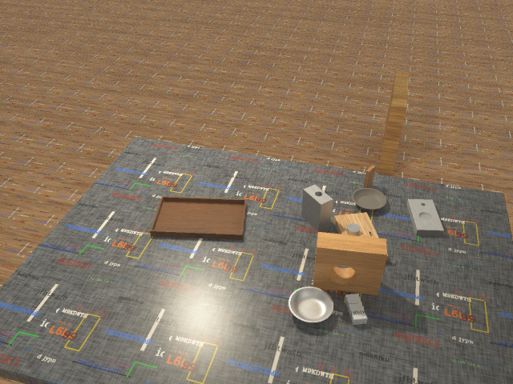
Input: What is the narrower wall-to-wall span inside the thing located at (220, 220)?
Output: 0.111 meters
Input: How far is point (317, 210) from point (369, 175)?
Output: 0.194 meters
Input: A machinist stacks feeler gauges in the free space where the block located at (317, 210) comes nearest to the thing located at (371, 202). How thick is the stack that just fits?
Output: 0.085 meters
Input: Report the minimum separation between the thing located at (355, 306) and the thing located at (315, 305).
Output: 0.028 meters
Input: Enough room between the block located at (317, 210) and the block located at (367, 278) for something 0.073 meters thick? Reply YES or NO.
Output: YES
